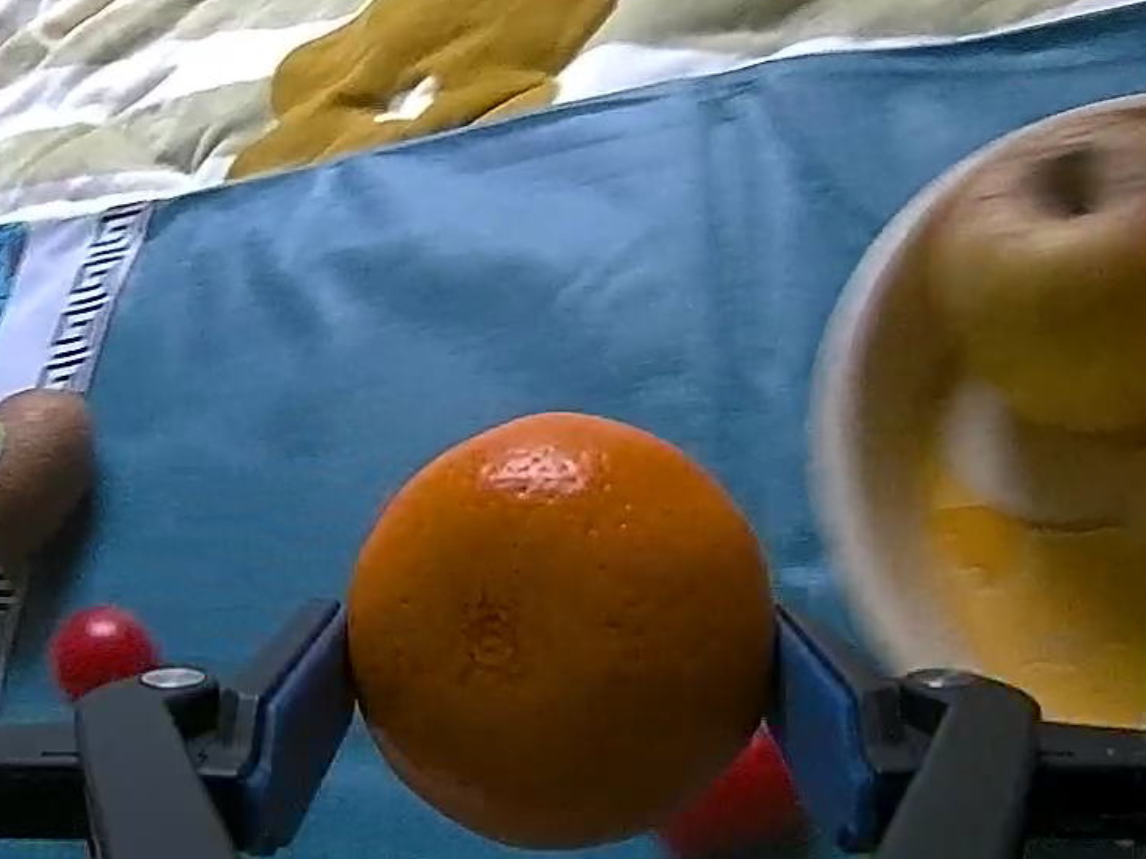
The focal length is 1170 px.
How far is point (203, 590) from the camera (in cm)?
32.9
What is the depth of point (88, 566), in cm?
34.9
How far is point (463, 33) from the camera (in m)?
0.778
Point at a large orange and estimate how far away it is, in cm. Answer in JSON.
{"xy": [563, 611], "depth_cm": 11.8}
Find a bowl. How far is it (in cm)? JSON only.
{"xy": [884, 371], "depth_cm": 27.1}
